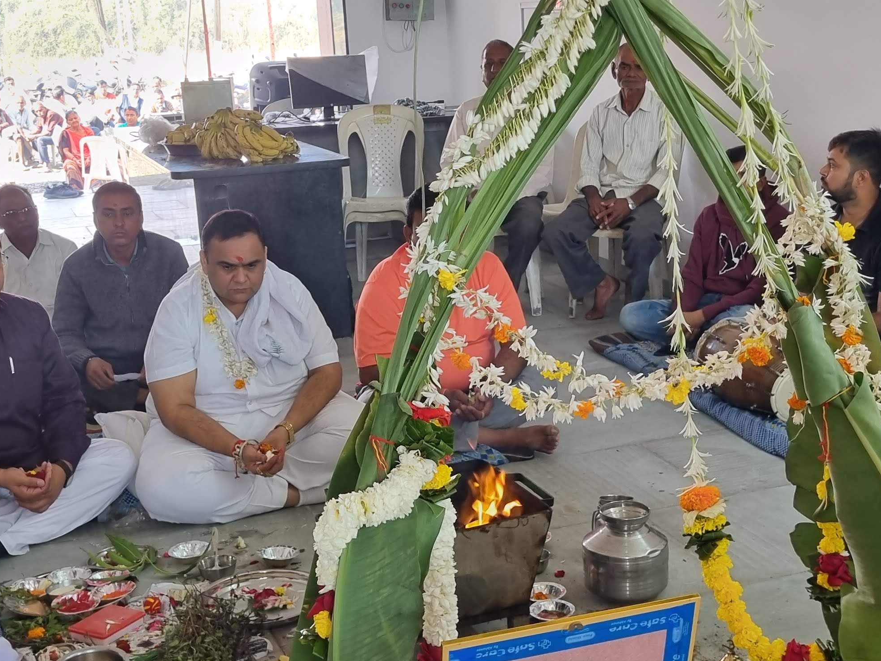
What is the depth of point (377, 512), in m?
1.805
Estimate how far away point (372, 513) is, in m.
1.805
